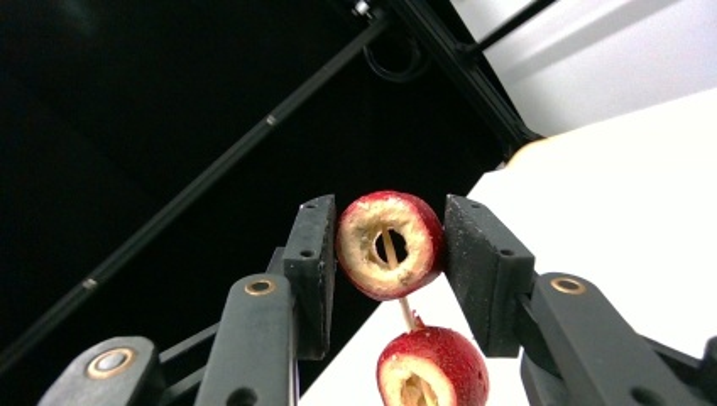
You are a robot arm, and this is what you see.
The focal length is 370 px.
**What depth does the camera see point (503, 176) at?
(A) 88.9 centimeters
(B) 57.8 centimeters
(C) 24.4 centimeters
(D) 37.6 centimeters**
(B) 57.8 centimeters

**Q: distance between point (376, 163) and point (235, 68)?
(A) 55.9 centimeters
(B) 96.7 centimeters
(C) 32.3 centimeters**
(A) 55.9 centimeters

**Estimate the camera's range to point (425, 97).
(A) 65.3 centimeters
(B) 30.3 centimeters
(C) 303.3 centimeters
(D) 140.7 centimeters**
(D) 140.7 centimeters

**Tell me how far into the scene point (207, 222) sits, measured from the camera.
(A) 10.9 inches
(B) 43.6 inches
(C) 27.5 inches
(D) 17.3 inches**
(B) 43.6 inches

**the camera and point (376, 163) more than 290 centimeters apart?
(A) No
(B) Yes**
(A) No

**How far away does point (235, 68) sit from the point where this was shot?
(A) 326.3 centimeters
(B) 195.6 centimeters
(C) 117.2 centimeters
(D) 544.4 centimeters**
(C) 117.2 centimeters

